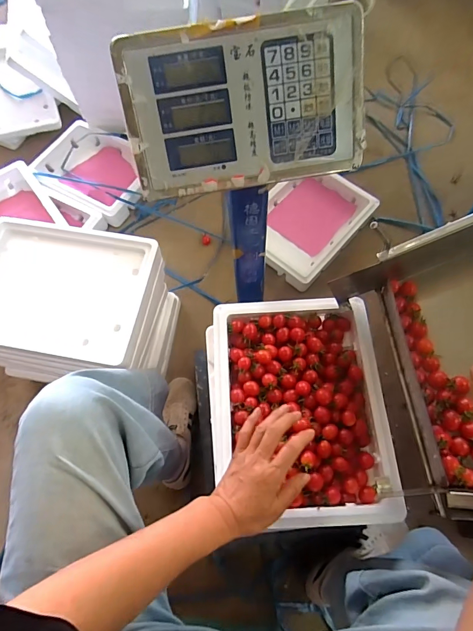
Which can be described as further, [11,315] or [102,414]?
[11,315]

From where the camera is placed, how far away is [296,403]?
1.923 ft

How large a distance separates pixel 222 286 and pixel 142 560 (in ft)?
2.466

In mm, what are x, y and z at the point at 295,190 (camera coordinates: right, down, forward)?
(176, -370, 1098)

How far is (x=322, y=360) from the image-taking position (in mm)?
621

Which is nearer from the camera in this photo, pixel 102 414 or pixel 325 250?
pixel 102 414

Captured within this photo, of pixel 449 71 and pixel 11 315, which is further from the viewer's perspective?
pixel 449 71

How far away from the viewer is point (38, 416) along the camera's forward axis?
43.0 cm

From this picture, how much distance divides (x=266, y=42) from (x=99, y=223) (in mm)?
826

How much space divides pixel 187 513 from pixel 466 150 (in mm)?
1229

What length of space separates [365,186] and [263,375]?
2.598 feet

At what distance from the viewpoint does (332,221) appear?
1.051 m

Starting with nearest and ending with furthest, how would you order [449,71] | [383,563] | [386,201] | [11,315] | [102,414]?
1. [102,414]
2. [383,563]
3. [11,315]
4. [386,201]
5. [449,71]

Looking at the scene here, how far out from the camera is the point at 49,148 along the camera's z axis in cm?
116.0

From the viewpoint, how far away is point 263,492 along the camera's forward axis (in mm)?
432

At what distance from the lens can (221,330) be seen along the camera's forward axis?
2.078ft

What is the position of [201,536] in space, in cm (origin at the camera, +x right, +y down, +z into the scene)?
(-3.8, 23.9, 40.2)

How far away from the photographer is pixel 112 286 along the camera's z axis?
0.730 m

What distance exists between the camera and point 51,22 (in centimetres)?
88.9

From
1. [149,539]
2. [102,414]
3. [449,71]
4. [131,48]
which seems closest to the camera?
[131,48]

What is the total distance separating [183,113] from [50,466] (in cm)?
40.3

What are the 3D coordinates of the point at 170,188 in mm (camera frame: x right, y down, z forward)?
(-71, -136, 398)

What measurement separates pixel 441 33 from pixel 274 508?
1649 mm
